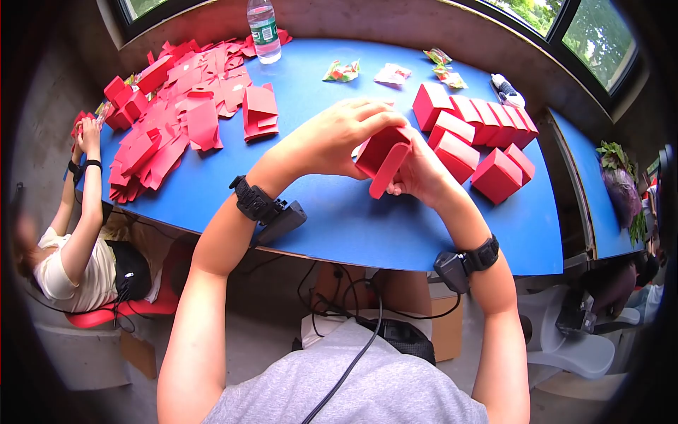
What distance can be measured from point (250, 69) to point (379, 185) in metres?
0.488

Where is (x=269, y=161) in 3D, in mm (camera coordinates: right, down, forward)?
(-83, -46, 236)

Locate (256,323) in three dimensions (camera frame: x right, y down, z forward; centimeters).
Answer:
(-45.6, 64.6, 96.3)

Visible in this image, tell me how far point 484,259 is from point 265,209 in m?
0.283

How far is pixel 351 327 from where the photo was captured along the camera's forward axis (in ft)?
1.390

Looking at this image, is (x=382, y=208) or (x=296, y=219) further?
(x=382, y=208)

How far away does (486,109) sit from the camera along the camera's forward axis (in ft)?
1.073

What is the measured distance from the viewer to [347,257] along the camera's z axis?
0.972ft

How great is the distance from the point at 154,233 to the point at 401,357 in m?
0.855

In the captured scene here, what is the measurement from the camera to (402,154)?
20.5 centimetres

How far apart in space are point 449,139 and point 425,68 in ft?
1.008

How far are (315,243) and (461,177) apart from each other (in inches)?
9.16

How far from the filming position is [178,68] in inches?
15.93

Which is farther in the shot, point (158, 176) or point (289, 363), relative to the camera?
point (158, 176)

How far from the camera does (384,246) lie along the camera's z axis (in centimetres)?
30.5

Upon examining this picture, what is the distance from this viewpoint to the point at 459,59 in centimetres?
49.5

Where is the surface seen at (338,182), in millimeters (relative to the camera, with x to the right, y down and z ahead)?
(-5, -30, 340)

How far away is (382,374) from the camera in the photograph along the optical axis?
0.658ft

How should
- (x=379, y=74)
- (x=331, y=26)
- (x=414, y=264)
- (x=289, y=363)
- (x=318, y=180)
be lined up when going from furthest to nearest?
1. (x=331, y=26)
2. (x=379, y=74)
3. (x=318, y=180)
4. (x=414, y=264)
5. (x=289, y=363)

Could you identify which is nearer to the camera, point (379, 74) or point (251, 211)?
point (251, 211)

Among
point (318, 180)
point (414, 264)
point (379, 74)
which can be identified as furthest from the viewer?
point (379, 74)

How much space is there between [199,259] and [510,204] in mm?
537

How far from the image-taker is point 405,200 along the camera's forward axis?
1.085ft
